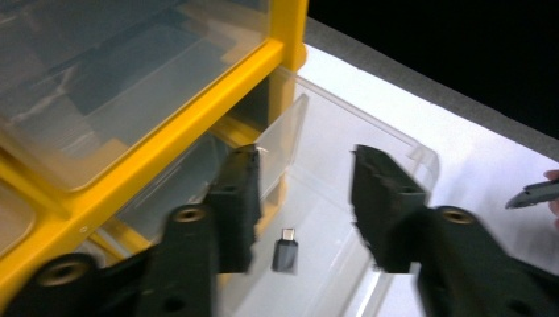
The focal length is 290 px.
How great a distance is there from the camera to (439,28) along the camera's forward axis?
1.147 meters

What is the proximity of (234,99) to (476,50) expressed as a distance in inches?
52.16

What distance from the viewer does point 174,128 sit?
11.6 cm

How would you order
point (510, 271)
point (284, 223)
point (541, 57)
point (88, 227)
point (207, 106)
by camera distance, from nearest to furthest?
point (510, 271) → point (88, 227) → point (207, 106) → point (284, 223) → point (541, 57)

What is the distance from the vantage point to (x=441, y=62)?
124.2 cm

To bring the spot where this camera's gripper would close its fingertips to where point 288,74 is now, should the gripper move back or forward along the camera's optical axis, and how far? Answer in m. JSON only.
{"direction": "forward", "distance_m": 0.046}

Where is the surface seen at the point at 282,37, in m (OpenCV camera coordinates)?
(0.002, -0.062, 0.147)

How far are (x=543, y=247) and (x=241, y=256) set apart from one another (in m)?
0.397

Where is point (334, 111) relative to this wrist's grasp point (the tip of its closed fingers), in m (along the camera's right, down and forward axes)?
(0.020, -0.033, 0.044)

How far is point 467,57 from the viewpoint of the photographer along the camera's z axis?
1.156 metres

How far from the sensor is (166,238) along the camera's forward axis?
6.3 cm

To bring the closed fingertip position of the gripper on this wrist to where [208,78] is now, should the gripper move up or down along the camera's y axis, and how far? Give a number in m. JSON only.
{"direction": "up", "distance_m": 0.043}

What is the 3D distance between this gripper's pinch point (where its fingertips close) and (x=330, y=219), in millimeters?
226

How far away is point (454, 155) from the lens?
385 mm

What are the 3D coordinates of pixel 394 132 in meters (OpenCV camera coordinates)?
(0.058, -0.013, 0.143)

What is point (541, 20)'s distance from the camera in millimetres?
936

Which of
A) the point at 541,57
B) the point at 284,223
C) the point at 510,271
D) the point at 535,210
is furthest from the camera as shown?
the point at 541,57

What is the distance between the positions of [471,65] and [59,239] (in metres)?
1.437

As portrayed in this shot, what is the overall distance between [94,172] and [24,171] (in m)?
0.021

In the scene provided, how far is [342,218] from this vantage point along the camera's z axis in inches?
12.86

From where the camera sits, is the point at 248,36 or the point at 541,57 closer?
the point at 248,36

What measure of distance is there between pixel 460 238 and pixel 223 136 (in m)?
0.195

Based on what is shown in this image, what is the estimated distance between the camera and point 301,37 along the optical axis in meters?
0.150

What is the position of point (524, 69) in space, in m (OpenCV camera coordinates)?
(0.910, -0.334, 1.059)

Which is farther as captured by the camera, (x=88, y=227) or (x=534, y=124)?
(x=534, y=124)

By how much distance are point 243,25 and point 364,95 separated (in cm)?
35.4

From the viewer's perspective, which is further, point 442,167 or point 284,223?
point 442,167
